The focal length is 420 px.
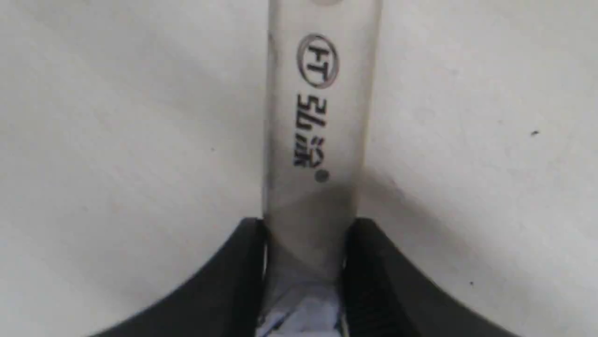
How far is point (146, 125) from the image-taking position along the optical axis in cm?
14.2

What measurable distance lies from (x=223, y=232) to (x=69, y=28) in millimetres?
84

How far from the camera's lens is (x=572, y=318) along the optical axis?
5.49 inches

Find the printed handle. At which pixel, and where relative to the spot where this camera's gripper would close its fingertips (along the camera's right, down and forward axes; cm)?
(317, 116), offset (0.2, -3.6, -2.7)

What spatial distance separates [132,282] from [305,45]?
11.1 cm

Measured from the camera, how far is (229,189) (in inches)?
5.56

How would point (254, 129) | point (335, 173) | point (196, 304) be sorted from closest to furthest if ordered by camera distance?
1. point (196, 304)
2. point (335, 173)
3. point (254, 129)

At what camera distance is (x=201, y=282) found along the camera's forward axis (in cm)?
8.1

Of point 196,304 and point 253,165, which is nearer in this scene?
point 196,304

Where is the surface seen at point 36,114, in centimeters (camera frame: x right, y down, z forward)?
(-9.0, -1.5, 14.5)

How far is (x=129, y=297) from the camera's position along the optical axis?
0.15 metres

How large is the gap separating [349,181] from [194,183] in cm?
6.3

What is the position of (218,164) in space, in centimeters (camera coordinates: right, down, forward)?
(-2.7, 0.2, 14.1)

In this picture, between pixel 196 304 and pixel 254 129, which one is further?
pixel 254 129

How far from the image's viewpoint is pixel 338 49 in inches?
3.55

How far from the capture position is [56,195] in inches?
5.87

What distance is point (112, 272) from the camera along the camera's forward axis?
15.2 cm

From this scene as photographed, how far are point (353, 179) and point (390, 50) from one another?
0.160 feet
